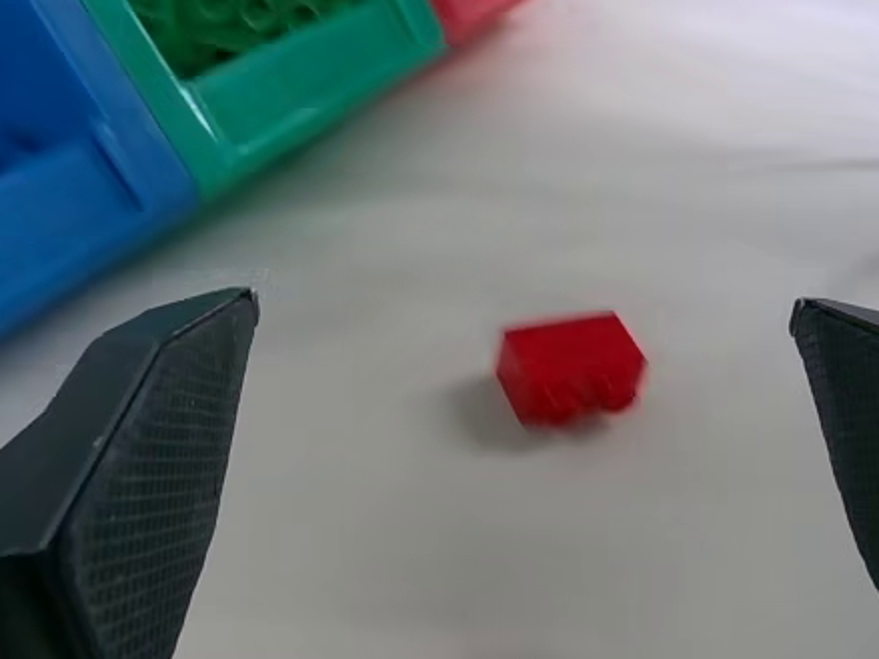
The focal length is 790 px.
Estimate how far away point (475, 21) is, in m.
0.298
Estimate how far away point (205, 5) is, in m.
0.272
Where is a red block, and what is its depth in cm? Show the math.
Pixel: (563, 369)
Edge pixels: (502, 382), (644, 359)
Apparent span = √((644 - 502)² + (382 - 359)²) = 144 px
Actual span ≈ 3.5 cm
Depth = focal length × actual span / apparent span = 790 × 3.5 / 144 = 19.2 cm
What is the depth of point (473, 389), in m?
0.193
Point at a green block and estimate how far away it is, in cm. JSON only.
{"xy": [257, 23], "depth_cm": 27.2}
